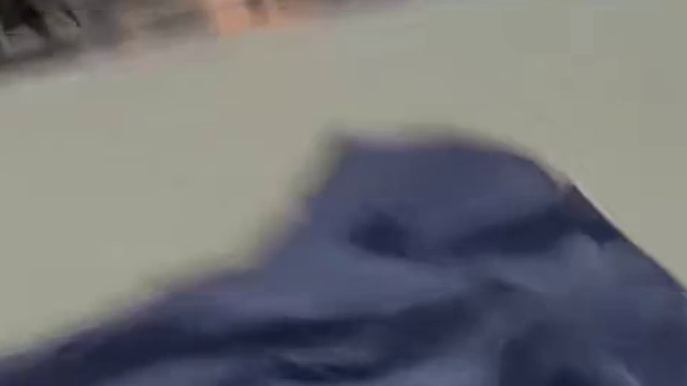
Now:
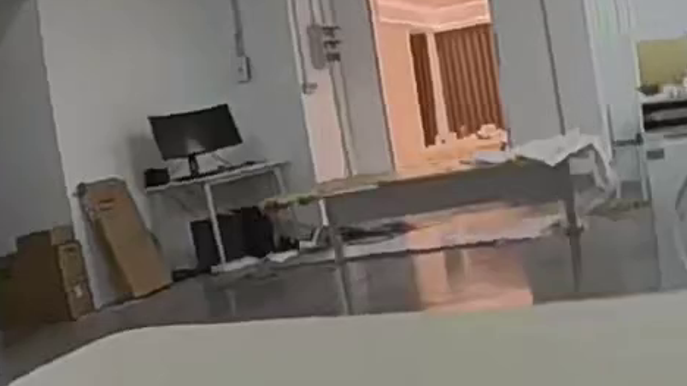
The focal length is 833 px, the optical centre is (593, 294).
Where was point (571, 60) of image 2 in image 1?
out of view
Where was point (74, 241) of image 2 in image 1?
out of view
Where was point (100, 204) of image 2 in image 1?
out of view
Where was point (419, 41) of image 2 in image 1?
out of view
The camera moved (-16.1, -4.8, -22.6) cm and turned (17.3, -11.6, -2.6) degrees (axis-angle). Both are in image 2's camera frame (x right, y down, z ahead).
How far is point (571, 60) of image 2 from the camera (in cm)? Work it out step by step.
In image 1: out of view, so can't triangulate
Estimated depth ≈ 717.6 cm
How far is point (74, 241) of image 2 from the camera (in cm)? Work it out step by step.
In image 1: out of view, so can't triangulate
Estimated depth ≈ 510.2 cm
